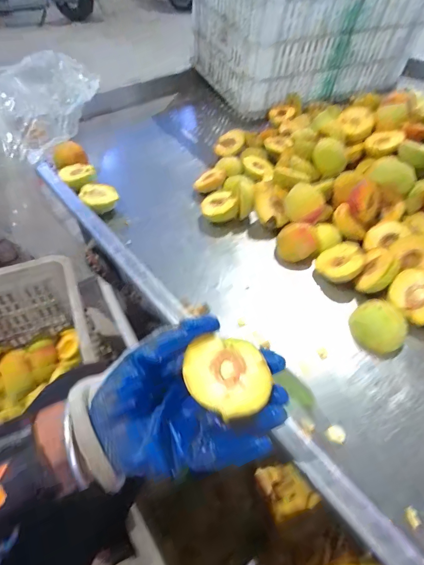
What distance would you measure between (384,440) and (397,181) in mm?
352

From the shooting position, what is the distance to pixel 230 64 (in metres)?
0.808

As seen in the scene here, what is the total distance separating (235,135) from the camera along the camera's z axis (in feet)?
2.295

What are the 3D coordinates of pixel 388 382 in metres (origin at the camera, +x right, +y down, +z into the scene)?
(0.191, 0.109, 0.374)

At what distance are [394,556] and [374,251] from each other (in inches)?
13.24

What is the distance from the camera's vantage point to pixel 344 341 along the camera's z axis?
1.335ft

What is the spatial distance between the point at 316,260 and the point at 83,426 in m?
0.367

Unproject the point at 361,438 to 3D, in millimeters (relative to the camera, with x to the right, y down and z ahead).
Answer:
(145, 152, 336)

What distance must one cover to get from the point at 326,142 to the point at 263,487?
59.9cm

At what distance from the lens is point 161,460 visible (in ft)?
0.806

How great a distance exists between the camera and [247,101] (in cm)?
81.6

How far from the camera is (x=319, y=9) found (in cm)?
72.0

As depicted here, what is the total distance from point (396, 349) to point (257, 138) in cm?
51.9

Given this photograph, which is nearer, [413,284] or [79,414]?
[79,414]

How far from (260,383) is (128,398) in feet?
0.311

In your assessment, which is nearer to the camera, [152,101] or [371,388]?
[371,388]

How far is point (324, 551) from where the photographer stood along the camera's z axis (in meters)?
0.554

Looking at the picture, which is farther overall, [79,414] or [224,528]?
[224,528]

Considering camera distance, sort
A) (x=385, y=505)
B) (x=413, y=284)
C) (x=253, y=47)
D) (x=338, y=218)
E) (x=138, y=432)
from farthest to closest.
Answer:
(x=253, y=47) > (x=338, y=218) > (x=413, y=284) > (x=385, y=505) > (x=138, y=432)

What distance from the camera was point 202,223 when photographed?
0.557 metres

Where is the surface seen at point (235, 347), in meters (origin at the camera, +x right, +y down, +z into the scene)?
(0.018, 0.049, 0.258)

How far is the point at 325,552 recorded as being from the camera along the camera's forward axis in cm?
55.3

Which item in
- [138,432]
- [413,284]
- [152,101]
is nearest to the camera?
[138,432]
